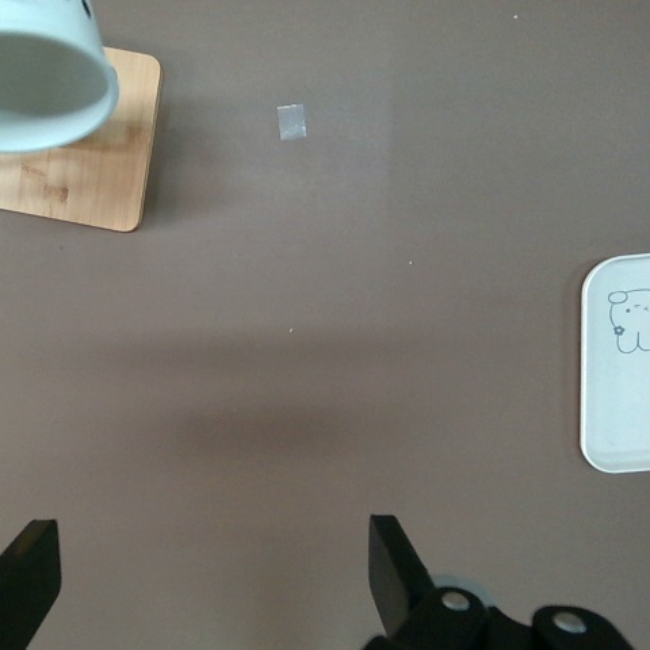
Which way and how far, on each of its three axes, should the hand travel to reach the rack at (71, 179)? Use inches. Just the number. Count right and down and forward as positive.
Answer:
-6.3, -6.9, +13.5
In this image, how far are the gripper's fingertips from the cup at (4, 75)? Use inches. Just the number.
Answer:
9.2
